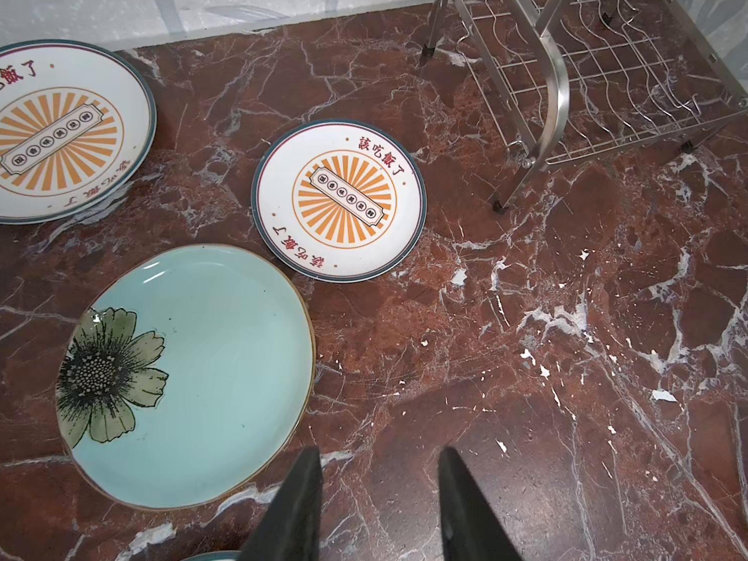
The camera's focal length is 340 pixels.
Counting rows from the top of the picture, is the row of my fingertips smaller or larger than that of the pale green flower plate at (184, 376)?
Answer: larger
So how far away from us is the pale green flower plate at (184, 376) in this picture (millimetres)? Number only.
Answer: 293
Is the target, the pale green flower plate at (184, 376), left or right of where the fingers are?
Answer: left
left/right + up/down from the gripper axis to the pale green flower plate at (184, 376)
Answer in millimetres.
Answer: left: 172 and down: 118
